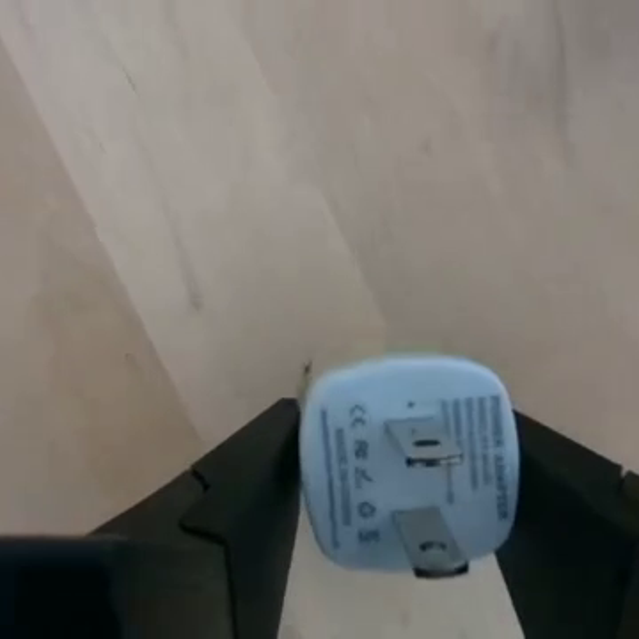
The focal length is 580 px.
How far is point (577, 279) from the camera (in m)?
0.13
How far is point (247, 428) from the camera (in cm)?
8.9
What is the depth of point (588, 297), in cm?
12.8
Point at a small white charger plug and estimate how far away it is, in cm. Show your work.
Position in the image: (402, 465)
Edge pixels: (302, 465), (519, 465)
Span in the image = 519 - 302 = 217 px
Physical span ~ 3.0 cm
Depth = focal length * physical span / span in the image = 580 * 3.0 / 217 = 8.0 cm
